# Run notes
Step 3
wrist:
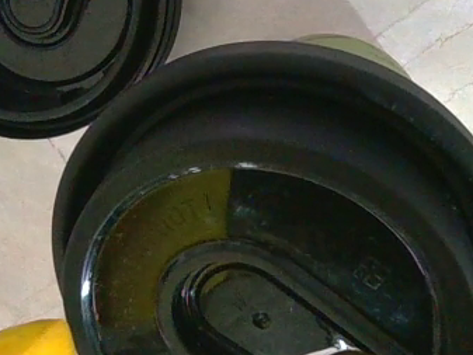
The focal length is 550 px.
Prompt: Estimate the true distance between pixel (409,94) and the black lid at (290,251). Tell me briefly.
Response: ~3.1 cm

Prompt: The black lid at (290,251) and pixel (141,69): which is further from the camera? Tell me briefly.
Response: Pixel (141,69) is further away.

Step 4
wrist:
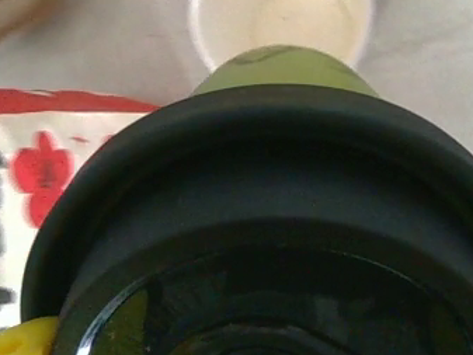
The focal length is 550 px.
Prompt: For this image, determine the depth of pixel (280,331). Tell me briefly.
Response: It's 7.6 cm away.

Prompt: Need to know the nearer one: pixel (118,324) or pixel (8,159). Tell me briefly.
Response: Pixel (118,324) is nearer.

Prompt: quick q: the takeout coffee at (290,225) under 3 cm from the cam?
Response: No

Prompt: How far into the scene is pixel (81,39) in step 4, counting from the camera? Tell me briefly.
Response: Around 44.2 cm.

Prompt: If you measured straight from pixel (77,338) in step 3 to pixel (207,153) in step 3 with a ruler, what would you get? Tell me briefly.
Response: Just about 4.6 cm.

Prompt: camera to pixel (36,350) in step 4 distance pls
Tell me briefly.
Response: Estimated at 8.2 cm.

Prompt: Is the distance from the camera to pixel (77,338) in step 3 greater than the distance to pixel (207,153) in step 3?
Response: Yes

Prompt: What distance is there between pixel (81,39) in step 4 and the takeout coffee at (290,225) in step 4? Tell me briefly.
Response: The distance is about 41.3 cm.

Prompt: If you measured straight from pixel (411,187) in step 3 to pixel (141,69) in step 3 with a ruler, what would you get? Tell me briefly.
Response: It's about 10.9 cm.

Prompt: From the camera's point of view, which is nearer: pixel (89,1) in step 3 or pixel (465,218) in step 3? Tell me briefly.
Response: Pixel (465,218) in step 3, by the look of it.

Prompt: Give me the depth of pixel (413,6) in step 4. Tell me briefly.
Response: Maybe 37.7 cm.

